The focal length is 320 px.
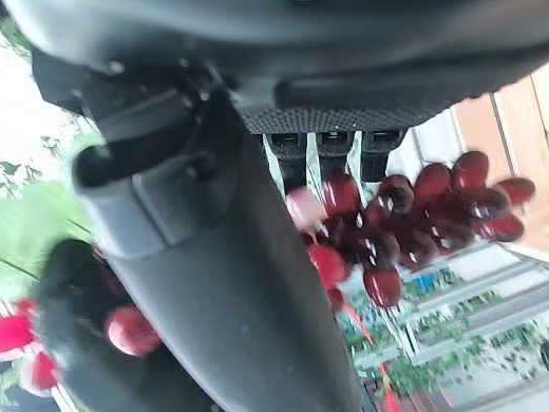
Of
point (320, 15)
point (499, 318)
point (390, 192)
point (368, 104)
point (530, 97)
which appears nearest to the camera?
point (320, 15)

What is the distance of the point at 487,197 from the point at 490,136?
483mm

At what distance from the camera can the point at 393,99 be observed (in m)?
0.064

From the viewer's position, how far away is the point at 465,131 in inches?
19.80

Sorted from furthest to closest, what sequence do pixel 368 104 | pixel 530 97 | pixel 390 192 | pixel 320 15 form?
pixel 530 97 > pixel 390 192 > pixel 368 104 > pixel 320 15

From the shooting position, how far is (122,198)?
5.4 centimetres

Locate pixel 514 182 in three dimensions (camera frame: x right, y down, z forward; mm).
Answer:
(91, -9, 117)

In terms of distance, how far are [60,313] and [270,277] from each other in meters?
0.114

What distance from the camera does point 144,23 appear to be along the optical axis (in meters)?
0.046

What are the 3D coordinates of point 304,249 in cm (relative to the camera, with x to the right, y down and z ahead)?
(0.7, 1.1, 7.7)

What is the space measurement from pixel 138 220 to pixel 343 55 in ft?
0.143

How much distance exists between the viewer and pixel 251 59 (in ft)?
0.172

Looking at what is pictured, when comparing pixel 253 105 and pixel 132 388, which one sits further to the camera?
pixel 132 388

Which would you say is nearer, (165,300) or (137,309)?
(165,300)

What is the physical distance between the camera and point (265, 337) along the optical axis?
0.222ft

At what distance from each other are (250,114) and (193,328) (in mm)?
47

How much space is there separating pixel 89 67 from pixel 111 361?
12.4 cm

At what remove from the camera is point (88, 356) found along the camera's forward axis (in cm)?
13.1

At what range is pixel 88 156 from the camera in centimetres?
6.0

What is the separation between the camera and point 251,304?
65 mm

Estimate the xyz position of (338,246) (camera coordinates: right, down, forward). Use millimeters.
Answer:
(28, 18, 138)

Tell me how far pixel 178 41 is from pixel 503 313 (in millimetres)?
1265

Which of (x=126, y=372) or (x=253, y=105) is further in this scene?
(x=126, y=372)
